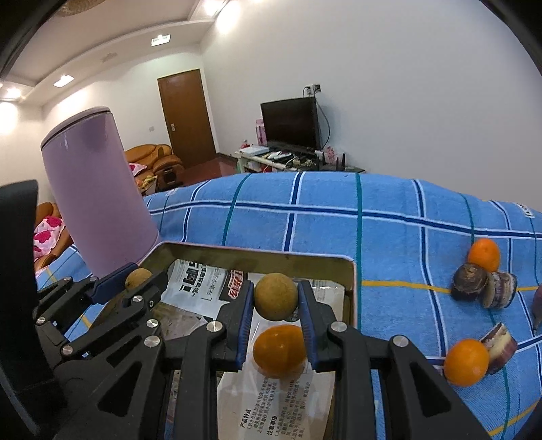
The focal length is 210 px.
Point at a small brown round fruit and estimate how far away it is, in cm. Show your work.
Pixel: (275, 292)
Endpoints: (276, 272), (276, 321)
Apparent size = 321 - 272 = 49 px
Real size ~ 2.8 cm
Depth = focal length * real size / apparent size = 210 * 2.8 / 49 = 12.0 cm
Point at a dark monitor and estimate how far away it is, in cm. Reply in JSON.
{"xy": [290, 121], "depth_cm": 161.5}
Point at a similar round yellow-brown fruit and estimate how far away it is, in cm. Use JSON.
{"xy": [279, 349], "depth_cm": 11.7}
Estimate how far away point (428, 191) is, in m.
0.20
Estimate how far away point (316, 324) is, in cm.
8.2
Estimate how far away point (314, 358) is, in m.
0.07
